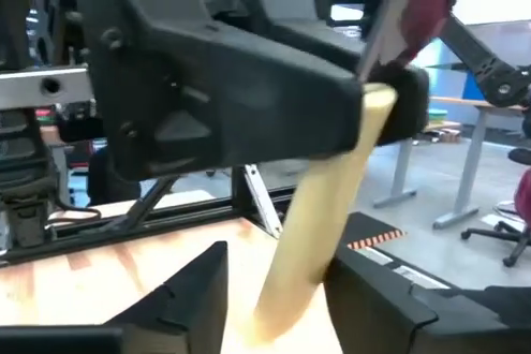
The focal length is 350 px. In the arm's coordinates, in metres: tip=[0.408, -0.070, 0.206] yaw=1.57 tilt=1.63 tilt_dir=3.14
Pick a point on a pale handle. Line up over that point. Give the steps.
Pale handle: pixel (310, 232)
Going straight down, the gripper lands at: (275, 257)
Offset right in the image ≈ 0.005 m
Offset up in the image ≈ -0.026 m (measured in the arm's xy plane; from this camera angle, the point appears above the landing spot)
Image right, in the arm's axes = (cos(yaw), sin(yaw)) = (cos(1.57), sin(1.57)) = (0.001, 1.000)
Image up, in the arm's axes = (-sin(yaw), cos(yaw)) = (-1.000, 0.001)
Move = offset right × image right + offset up × image up = 0.005 × (0.001, 1.000) + (-0.026) × (-1.000, 0.001) = (0.026, 0.005) m
Goal = tip + move = (0.408, -0.070) + (0.026, 0.005) = (0.434, -0.065) m
Distance to move = √(0.026² + 0.005²) = 0.026 m
Lined up before moving (within 0.02 m)? 0.026 ≥ 0.02, so no
